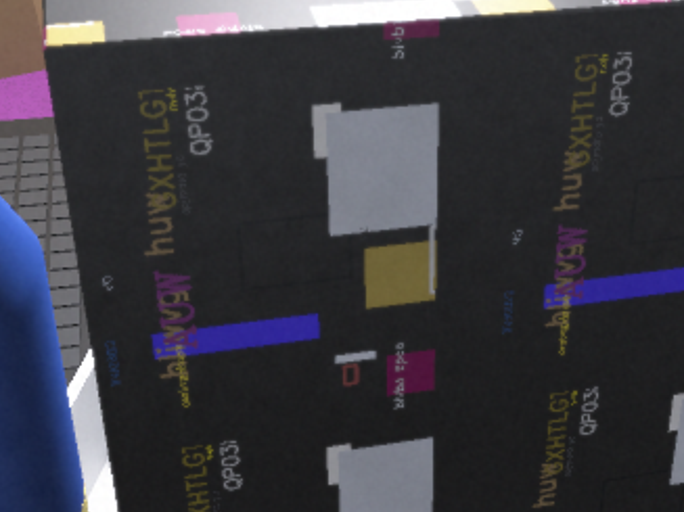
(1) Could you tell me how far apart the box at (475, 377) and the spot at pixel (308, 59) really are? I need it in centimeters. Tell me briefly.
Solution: I get 8.8 cm.
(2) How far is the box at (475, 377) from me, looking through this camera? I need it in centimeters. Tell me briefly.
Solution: I'd say 30.5 cm.
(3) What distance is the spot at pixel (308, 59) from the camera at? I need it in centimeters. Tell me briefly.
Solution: Estimated at 25.8 cm.
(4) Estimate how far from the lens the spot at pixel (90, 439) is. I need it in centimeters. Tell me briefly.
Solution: Close to 61.2 cm.
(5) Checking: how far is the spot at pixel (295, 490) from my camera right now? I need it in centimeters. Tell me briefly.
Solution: Its depth is about 31.2 cm.
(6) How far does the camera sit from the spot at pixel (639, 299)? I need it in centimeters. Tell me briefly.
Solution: 30.2 cm from the camera.
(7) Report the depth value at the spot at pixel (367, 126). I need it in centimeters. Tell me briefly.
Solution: It's about 26.7 cm away.
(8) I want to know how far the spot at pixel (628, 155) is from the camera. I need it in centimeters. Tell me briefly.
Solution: Depth: 28.2 cm.
